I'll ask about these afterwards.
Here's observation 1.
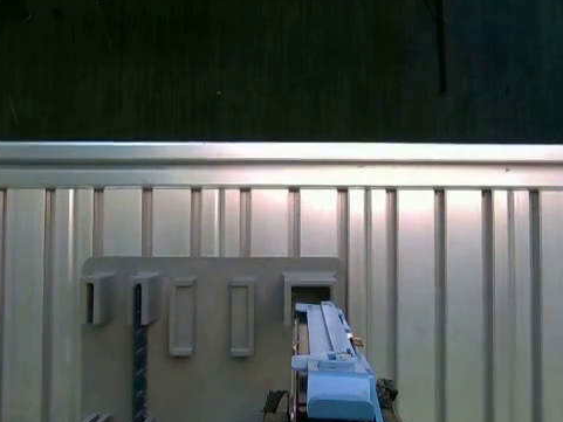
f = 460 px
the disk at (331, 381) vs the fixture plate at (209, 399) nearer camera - The disk
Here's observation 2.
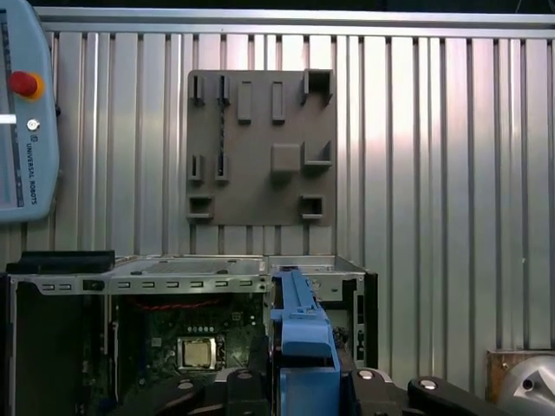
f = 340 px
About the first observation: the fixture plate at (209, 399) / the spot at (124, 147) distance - 0.212 meters
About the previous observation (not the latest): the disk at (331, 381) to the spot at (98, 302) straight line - 0.266 meters
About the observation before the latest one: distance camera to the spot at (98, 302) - 0.347 meters
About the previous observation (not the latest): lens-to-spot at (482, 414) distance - 0.366 meters
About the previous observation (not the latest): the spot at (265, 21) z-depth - 1.212 meters
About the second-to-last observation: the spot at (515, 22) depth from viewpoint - 1.215 meters
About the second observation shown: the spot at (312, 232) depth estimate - 0.483 meters
